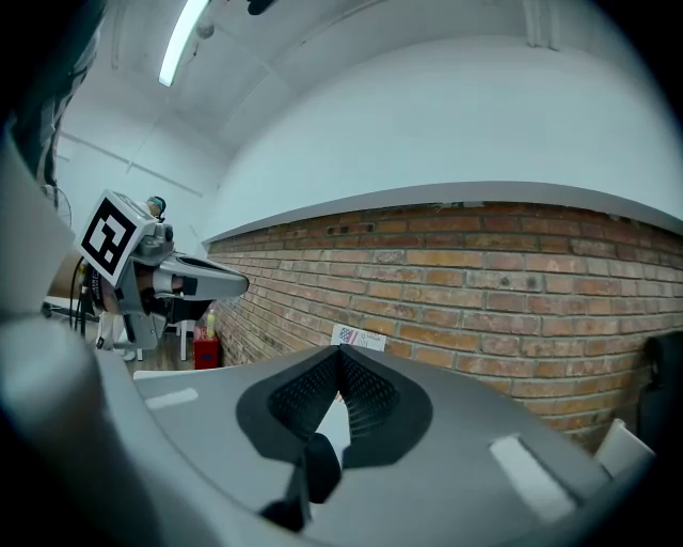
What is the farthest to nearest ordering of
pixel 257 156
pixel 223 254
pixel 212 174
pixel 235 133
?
pixel 212 174 > pixel 235 133 > pixel 223 254 > pixel 257 156

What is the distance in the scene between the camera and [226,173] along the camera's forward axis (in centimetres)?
201.4

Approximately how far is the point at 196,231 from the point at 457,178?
116.73 inches

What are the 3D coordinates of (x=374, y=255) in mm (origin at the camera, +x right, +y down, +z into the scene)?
(118, -44, 573)

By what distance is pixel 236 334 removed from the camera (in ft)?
3.305

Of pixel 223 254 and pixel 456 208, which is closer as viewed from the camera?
pixel 456 208

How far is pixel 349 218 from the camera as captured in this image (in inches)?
26.39

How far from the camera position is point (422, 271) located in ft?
1.543

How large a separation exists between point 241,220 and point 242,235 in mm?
349

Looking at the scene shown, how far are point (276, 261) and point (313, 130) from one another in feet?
2.634

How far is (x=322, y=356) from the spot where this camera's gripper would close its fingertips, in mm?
14

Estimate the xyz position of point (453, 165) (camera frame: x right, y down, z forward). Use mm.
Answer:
(300, -276, 339)

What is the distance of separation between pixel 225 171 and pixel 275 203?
2.471 m

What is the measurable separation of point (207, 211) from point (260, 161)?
1.668 m

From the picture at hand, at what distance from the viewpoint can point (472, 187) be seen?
329mm

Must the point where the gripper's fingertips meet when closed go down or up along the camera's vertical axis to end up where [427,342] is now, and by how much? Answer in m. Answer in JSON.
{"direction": "down", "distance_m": 0.164}

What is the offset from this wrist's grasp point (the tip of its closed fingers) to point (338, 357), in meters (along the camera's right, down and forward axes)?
(0.005, 0.008, -0.005)

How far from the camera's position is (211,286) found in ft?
0.453

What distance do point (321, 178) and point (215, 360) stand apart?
1.585 meters

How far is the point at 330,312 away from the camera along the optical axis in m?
0.621

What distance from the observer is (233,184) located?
4.926 ft

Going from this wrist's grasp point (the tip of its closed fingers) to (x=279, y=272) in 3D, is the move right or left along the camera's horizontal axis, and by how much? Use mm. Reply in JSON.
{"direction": "left", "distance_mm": 337}

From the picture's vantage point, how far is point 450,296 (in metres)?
0.410

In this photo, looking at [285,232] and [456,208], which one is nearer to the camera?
[456,208]

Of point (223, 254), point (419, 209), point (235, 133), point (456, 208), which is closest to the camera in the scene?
point (456, 208)

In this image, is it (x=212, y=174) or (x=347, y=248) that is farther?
(x=212, y=174)

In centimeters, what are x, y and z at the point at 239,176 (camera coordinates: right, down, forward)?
(-107.4, -96.6, 141.2)
